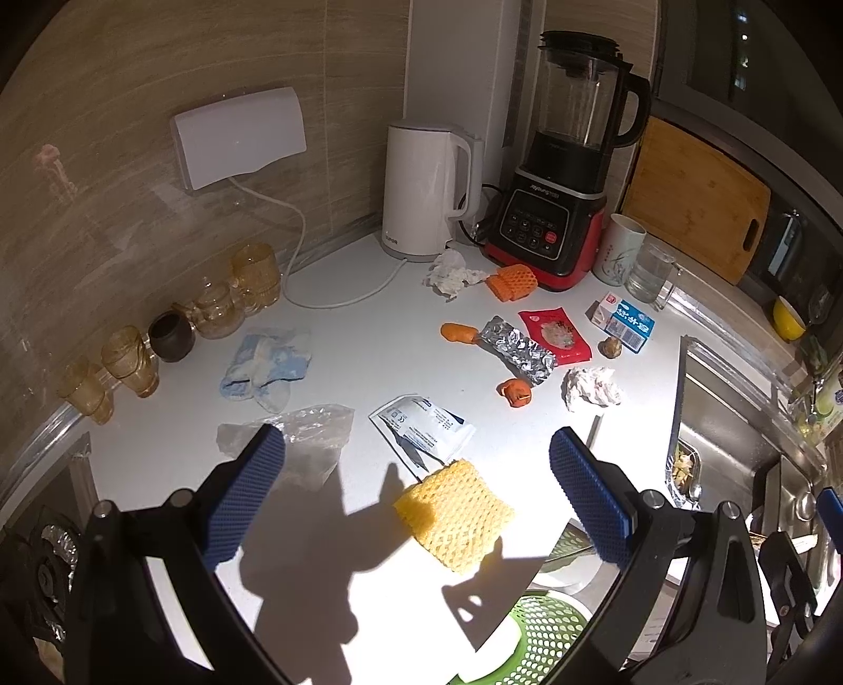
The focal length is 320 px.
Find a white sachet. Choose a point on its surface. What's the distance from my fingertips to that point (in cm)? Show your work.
Where the fingertips would meet: at (416, 426), depth ≈ 13.1 cm
White sachet: at (422, 430), depth ≈ 32.8 cm
Forward = object depth - fingertip depth = 32.8 - 13.1 = 19.7 cm
Right of the fingertips ≈ 0.6 cm
Down from the fingertips ≈ 5.7 cm
Straight-line distance = √(forward² + right² + down²) = √(19.7² + 0.6² + 5.7²) = 20.5 cm
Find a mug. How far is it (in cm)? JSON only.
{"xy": [619, 251], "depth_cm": 53.4}
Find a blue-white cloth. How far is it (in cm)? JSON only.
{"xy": [266, 369], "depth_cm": 35.9}
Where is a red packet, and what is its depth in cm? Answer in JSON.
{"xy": [554, 335], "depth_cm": 46.6}
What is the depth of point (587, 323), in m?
0.501
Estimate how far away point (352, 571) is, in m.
0.240
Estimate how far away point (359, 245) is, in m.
0.631
